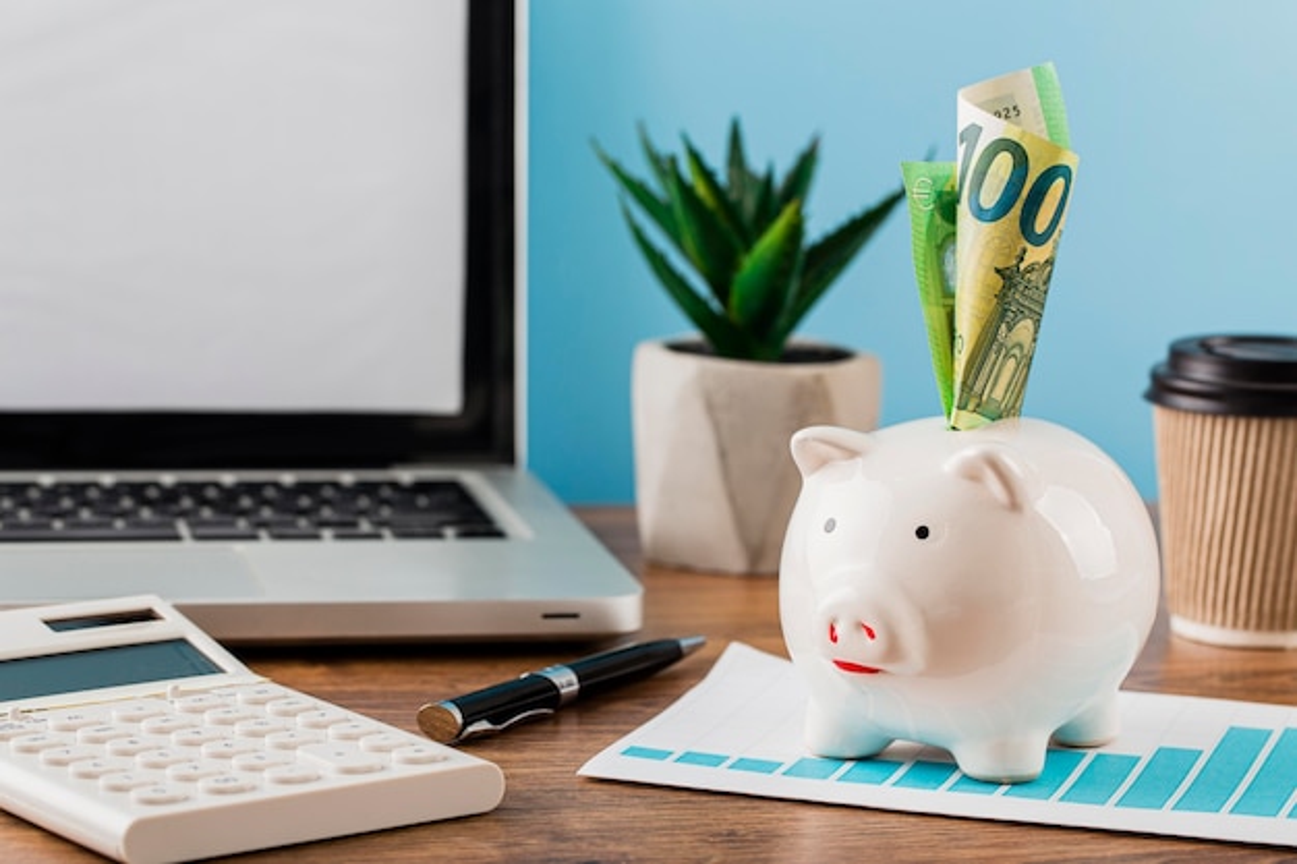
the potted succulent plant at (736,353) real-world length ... 18.1cm
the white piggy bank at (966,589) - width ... 10.8cm
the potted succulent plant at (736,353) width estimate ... 9.7cm
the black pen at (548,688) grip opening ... 1.4cm
